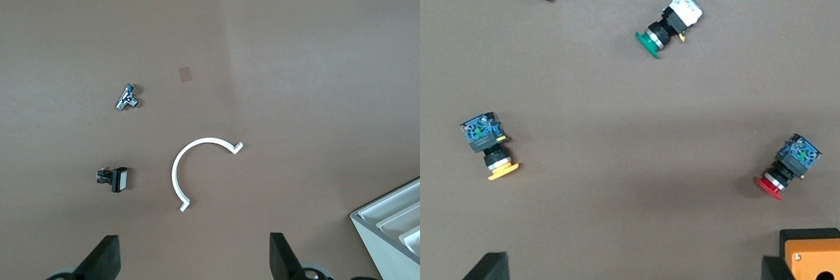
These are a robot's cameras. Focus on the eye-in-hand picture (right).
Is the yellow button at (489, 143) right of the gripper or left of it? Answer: left
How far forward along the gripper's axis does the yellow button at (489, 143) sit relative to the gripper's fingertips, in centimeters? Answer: 35.2 cm
